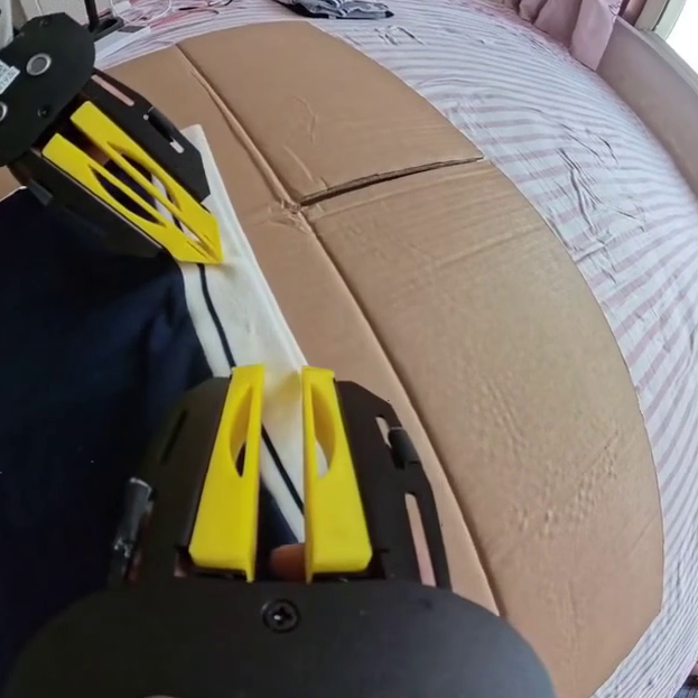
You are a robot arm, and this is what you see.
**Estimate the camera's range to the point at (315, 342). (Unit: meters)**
0.216m

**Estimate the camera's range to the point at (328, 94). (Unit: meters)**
0.335m

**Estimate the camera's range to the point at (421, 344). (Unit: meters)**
0.233m

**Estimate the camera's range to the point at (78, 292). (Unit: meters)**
0.178m

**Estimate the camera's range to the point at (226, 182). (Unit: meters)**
0.252m

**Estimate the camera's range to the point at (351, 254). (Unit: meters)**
0.248m

